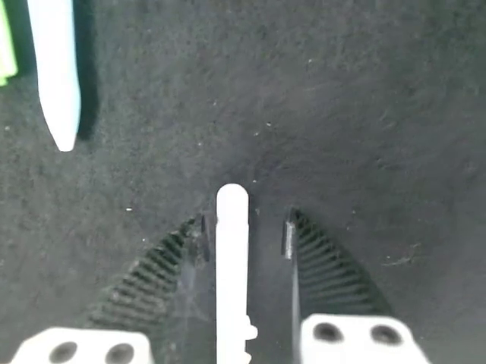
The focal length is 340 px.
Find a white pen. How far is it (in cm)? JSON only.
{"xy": [53, 15], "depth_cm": 10.3}
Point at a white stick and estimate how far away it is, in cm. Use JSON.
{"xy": [233, 218], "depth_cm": 13.3}
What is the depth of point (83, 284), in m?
0.14
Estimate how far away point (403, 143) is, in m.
0.13
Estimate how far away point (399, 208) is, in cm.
13.9
